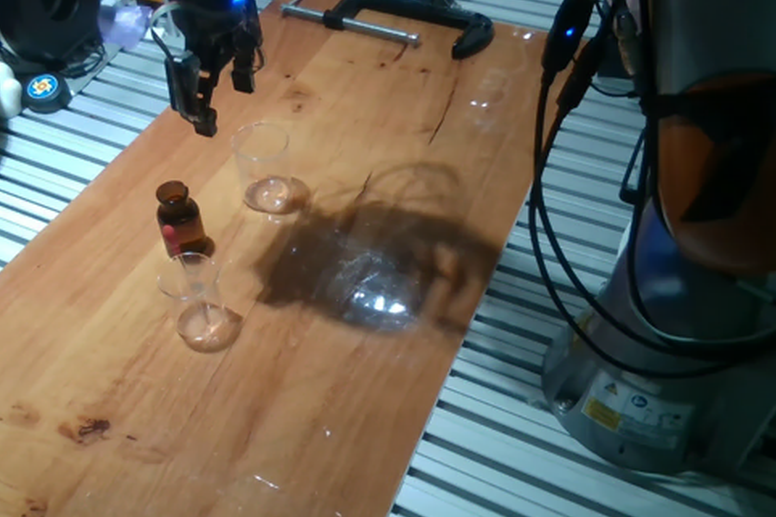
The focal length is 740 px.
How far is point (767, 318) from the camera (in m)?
0.524
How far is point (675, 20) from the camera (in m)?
0.467
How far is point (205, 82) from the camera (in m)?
0.757
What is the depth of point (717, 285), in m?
0.510
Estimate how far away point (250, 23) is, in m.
0.804
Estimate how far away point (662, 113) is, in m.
0.497
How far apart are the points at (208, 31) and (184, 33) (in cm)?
2.7
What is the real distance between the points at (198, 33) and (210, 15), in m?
0.023
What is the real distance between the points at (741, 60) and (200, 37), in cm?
47.2
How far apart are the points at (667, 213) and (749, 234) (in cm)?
5.4
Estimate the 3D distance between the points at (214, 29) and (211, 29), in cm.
0.3
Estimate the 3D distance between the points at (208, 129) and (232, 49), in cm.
8.8
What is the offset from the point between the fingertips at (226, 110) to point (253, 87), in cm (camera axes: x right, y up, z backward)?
2.9, 2.9, -1.7
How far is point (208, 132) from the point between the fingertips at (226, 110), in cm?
4.9
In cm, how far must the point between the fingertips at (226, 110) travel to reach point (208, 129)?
5.0
